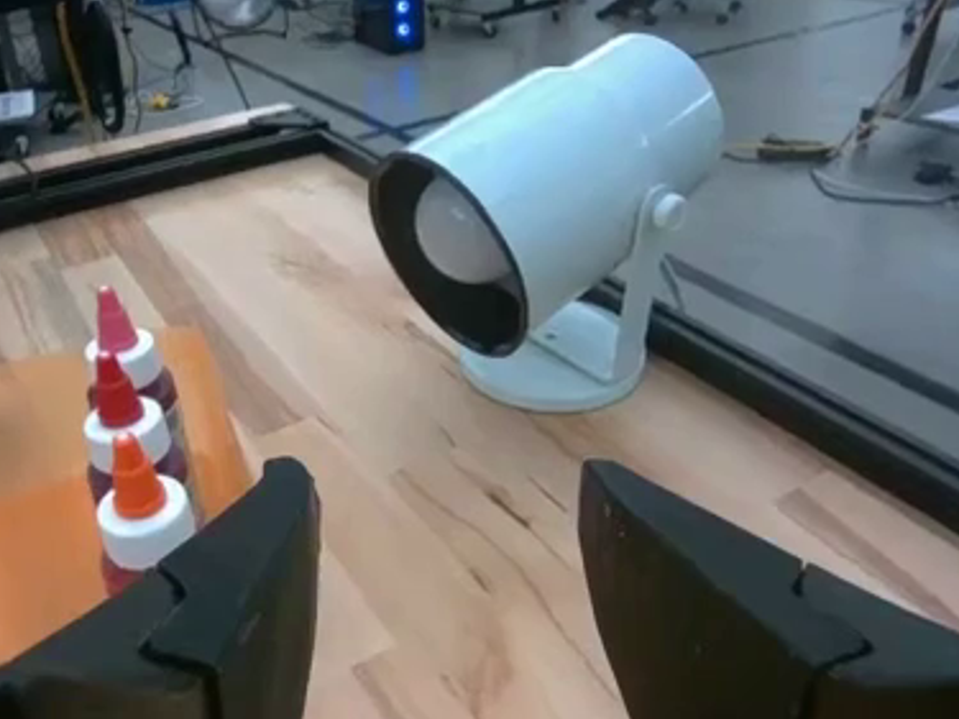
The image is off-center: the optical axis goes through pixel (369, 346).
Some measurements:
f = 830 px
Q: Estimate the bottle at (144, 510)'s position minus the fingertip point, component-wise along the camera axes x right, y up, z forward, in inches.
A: (-3.0, -1.2, 5.3)
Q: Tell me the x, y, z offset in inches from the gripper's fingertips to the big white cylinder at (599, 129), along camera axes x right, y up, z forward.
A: (3.6, 4.6, 10.2)
